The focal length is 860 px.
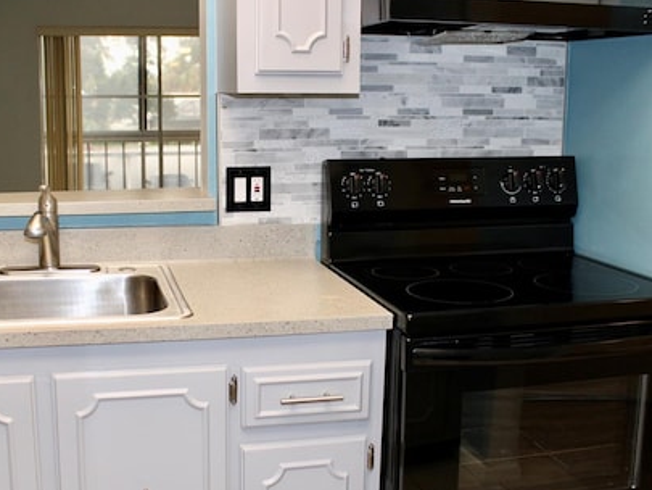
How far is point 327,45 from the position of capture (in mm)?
1934

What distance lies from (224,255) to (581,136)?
1.04 m

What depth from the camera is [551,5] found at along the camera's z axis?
1903 mm

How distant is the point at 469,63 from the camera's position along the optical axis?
2403 millimetres

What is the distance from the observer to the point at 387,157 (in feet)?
7.71

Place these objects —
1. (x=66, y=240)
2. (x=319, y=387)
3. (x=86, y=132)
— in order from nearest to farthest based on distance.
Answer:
(x=319, y=387)
(x=66, y=240)
(x=86, y=132)

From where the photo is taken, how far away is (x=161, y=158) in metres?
6.93

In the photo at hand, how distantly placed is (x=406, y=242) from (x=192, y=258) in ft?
1.87

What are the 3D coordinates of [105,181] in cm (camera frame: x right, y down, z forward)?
(-178, -51, 684)

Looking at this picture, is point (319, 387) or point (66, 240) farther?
point (66, 240)

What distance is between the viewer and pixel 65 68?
658 cm

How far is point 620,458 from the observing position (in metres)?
1.97

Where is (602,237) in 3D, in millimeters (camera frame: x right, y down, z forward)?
(736, -19, 2349)

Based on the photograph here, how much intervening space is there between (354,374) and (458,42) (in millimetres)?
1028

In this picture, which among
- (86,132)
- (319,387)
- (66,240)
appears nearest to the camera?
(319,387)

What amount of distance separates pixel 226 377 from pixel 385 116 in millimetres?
936

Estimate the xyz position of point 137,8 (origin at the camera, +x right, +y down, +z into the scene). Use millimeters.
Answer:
(-1484, -1859, 6700)

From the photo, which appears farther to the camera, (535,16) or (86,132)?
(86,132)

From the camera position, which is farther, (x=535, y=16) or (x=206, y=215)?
(x=206, y=215)

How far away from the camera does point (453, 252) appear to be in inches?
92.8

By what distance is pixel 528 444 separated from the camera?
6.16 ft

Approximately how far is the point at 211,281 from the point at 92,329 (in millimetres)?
454

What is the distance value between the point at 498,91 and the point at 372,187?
48cm
